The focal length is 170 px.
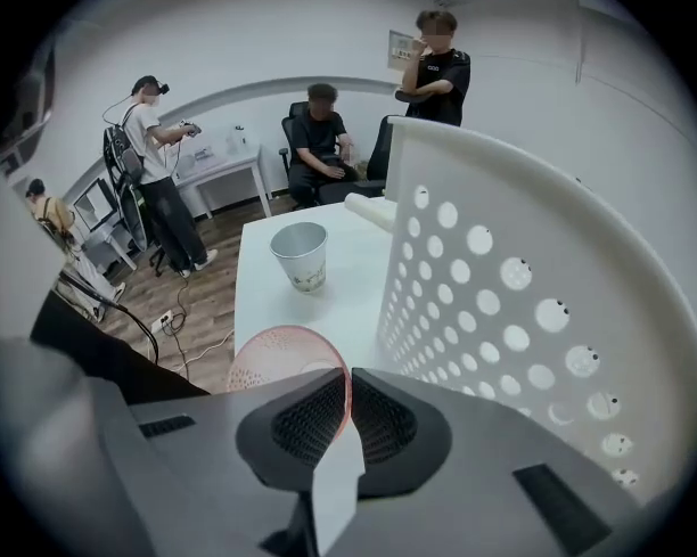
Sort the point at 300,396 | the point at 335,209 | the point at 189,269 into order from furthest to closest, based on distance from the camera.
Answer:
the point at 189,269 → the point at 335,209 → the point at 300,396

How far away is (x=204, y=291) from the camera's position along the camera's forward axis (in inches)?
47.56

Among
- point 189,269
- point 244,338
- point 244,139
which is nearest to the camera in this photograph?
point 244,338

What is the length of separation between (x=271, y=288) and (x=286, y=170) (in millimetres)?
1820

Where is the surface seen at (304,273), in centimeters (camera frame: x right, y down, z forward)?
(-6.1, -0.6, 23.6)

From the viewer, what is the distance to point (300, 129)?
1236 mm

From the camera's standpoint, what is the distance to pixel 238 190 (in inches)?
76.67

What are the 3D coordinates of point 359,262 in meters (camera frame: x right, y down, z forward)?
(0.020, -0.029, 0.313)

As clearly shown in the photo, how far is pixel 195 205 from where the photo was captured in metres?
1.80

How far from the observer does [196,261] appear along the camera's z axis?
4.247ft

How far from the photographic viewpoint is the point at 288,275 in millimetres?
243

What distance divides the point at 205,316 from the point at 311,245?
4.402 ft

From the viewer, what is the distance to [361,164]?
223.2 centimetres

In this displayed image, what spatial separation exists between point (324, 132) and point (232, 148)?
3.881 ft

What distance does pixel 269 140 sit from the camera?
5.524ft

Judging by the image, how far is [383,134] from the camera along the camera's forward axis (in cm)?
110.3

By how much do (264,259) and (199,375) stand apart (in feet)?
3.69

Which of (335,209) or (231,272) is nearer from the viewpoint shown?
(335,209)

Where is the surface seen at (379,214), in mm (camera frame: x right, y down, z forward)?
(71, -146, 379)

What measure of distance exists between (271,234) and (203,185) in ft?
7.89

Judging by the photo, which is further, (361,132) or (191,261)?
(361,132)

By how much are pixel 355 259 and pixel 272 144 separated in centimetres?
234.8
